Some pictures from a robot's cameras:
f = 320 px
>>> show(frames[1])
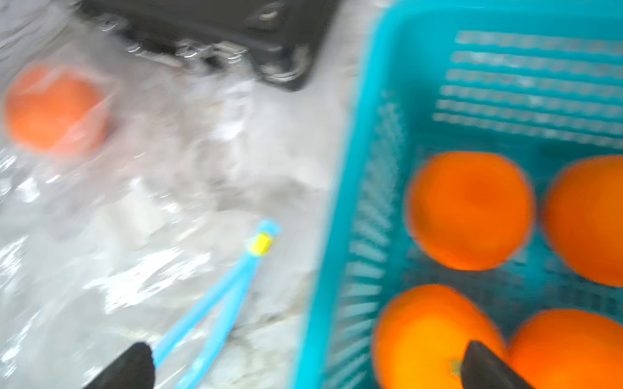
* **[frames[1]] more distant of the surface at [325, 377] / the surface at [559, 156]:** The surface at [559, 156].
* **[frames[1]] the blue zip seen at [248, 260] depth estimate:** 27 centimetres.
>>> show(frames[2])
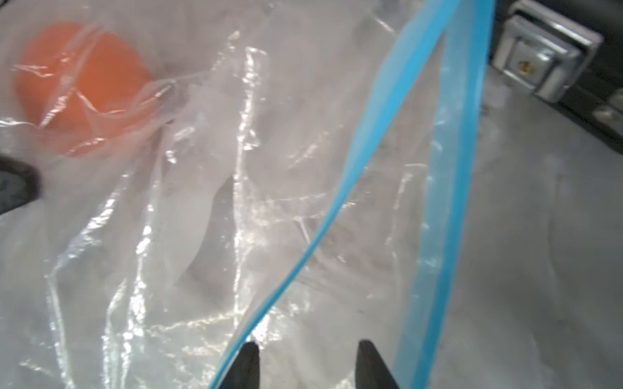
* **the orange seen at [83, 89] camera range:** 18 centimetres.
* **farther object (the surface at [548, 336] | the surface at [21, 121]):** The surface at [21, 121].
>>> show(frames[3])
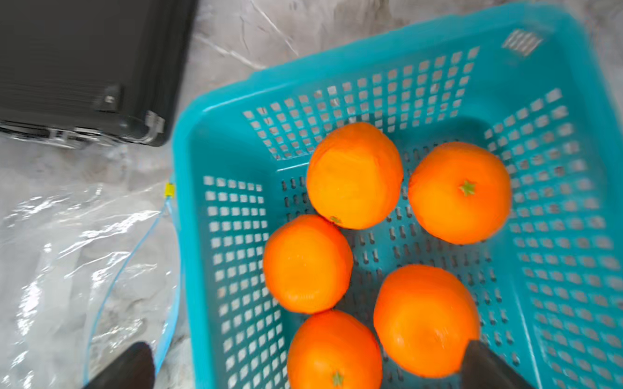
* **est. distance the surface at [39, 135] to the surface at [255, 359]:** 33 centimetres.
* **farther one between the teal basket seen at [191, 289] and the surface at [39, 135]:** The surface at [39, 135].
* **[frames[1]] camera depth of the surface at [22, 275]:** 31 centimetres.
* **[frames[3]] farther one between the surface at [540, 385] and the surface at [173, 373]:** The surface at [173, 373].
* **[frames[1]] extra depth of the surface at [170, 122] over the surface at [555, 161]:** 8 centimetres.
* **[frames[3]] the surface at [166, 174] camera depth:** 34 centimetres.
